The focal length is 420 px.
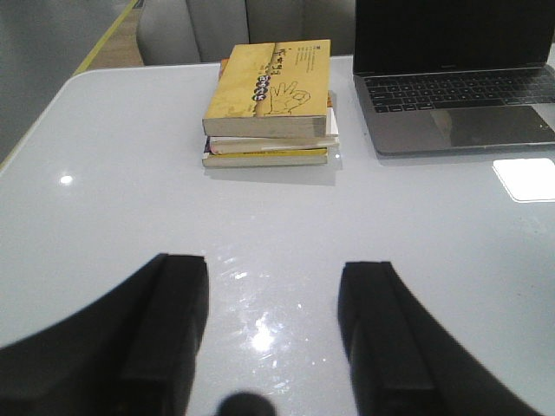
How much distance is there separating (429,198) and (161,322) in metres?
0.42

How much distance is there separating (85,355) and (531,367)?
1.148 feet

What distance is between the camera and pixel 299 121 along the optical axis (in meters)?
0.48

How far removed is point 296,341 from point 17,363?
0.989 ft

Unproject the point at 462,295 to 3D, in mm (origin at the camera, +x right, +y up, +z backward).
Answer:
(159, -92, -369)

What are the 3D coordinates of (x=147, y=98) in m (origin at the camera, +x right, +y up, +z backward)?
(-0.204, 0.142, -0.670)

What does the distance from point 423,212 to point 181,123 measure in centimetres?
35.4

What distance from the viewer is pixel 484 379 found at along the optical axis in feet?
0.24

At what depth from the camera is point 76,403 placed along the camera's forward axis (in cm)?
6.5

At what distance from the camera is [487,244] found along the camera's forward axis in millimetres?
410

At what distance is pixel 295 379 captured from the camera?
1.057ft

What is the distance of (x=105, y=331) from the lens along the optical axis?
76 mm

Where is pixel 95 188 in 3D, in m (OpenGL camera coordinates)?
(-0.217, 0.000, -0.509)

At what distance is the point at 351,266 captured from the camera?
0.11m

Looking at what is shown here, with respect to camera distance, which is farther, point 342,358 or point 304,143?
point 304,143

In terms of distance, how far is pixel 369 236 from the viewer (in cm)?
42.7

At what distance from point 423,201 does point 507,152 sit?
143mm

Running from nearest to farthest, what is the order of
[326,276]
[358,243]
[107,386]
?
[107,386]
[326,276]
[358,243]

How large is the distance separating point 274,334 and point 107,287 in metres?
0.17

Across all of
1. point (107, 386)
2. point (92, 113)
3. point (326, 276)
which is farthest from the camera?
point (92, 113)

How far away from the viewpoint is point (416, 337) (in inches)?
3.28

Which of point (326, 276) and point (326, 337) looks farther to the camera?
point (326, 276)

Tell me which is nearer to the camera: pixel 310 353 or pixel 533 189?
pixel 310 353
